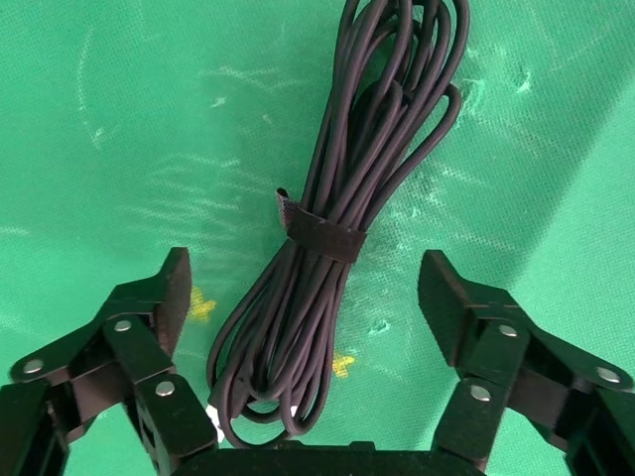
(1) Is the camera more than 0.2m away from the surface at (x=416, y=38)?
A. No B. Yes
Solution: A
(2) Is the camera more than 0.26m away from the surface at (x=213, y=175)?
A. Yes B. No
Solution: B
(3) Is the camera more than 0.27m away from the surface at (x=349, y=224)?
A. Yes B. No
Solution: B
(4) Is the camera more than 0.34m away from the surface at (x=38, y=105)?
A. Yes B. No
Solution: B
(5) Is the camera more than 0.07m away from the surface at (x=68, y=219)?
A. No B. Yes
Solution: B
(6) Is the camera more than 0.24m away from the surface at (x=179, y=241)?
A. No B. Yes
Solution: A
